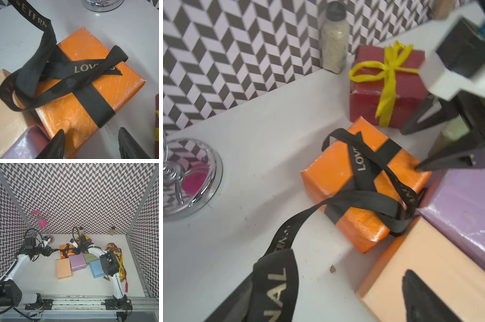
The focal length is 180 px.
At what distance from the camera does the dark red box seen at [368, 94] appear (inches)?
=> 13.1 inches
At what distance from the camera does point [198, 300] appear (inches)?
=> 9.7 inches
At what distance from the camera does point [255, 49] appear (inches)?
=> 14.8 inches
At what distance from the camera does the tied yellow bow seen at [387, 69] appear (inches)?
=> 13.4 inches
